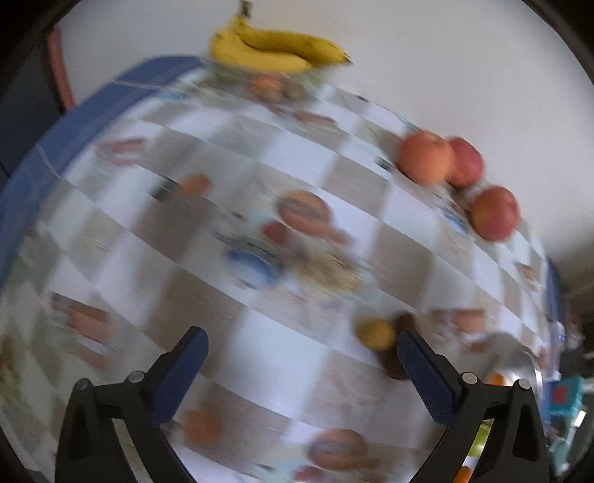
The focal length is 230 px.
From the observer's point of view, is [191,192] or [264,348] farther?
[191,192]

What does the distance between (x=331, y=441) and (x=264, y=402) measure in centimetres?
6.1

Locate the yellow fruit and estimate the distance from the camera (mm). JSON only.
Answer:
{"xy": [375, 334], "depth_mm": 149}

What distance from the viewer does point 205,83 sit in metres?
0.257

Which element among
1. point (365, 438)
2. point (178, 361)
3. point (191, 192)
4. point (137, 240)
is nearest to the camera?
point (178, 361)

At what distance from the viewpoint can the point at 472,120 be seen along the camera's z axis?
0.237 meters

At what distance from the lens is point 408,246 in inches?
7.82

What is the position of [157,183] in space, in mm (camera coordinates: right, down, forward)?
(-137, -75, 179)

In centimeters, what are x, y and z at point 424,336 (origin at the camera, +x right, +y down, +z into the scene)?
(11.1, 6.7, 17.5)

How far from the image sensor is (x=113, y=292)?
13.8 centimetres

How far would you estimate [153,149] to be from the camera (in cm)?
19.1

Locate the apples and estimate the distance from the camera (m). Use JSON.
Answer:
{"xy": [426, 158], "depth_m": 0.204}

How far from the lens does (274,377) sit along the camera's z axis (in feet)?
0.473

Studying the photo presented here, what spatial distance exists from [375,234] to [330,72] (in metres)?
0.307

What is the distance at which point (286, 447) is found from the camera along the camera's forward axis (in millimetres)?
124

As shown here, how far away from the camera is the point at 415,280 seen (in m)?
0.189

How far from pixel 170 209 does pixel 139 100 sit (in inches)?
10.19

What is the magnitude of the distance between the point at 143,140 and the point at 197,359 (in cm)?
25.5

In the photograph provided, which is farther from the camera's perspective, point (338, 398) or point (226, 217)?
point (226, 217)
